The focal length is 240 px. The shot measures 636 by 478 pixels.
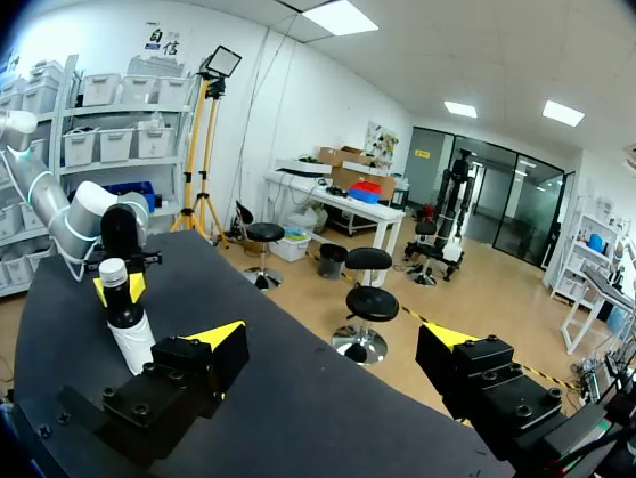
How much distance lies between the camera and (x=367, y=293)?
4.490 ft

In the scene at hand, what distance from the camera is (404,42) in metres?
1.82

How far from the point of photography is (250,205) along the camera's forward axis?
281.6 cm

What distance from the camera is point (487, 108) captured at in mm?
2731

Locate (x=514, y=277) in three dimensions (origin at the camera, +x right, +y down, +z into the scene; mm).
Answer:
(3174, 616, 2900)

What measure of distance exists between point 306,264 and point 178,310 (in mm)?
1997

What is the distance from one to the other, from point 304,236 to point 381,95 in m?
3.19

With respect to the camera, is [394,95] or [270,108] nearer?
[270,108]

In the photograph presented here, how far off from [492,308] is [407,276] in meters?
1.08

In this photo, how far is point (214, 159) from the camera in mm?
2268

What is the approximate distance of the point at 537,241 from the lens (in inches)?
136.58

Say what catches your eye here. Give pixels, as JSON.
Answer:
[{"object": "bottle", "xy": [133, 338]}]

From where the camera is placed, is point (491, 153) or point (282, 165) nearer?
point (282, 165)

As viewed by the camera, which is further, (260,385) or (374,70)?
(374,70)

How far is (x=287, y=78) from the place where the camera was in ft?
8.02

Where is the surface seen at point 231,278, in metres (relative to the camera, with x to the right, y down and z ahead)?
(-0.229, 0.104, 0.604)

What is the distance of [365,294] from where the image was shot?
1354 mm

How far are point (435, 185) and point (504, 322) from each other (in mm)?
3975
